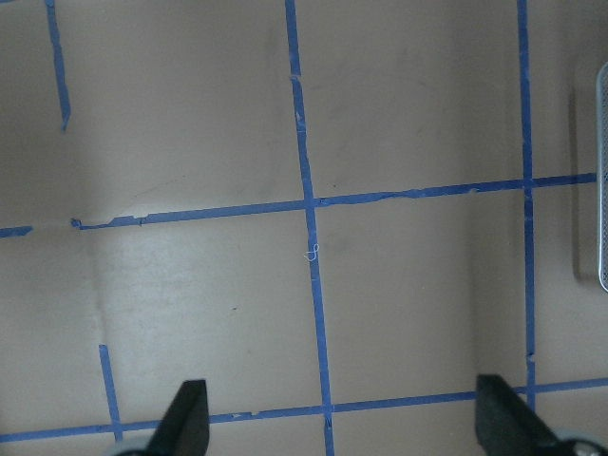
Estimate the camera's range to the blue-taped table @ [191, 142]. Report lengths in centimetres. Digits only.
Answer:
46.9
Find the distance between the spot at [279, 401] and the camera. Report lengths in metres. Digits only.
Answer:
0.513
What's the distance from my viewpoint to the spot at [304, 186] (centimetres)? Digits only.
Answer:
47.7
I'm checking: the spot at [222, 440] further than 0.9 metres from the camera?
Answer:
No
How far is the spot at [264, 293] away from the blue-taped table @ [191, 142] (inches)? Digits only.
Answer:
7.1
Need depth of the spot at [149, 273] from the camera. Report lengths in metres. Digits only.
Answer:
0.489
